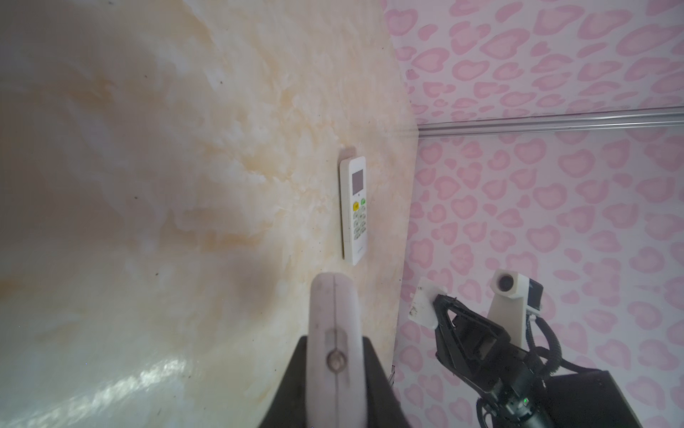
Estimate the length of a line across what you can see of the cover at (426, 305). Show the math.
True size ≈ 5.1 cm
Edges: (421, 325), (433, 283)
Size in the image = √((433 − 421)² + (325 − 283)²) = 44 px
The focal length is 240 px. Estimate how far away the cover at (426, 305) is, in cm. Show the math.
Distance = focal length × true size ÷ size in the image = 240 × 5.1 ÷ 44 = 27.8 cm
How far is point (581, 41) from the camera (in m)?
0.431
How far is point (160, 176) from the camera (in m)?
0.120
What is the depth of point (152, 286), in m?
0.121
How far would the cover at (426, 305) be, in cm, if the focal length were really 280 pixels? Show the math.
Distance = focal length × true size ÷ size in the image = 280 × 5.1 ÷ 44 = 32.5 cm
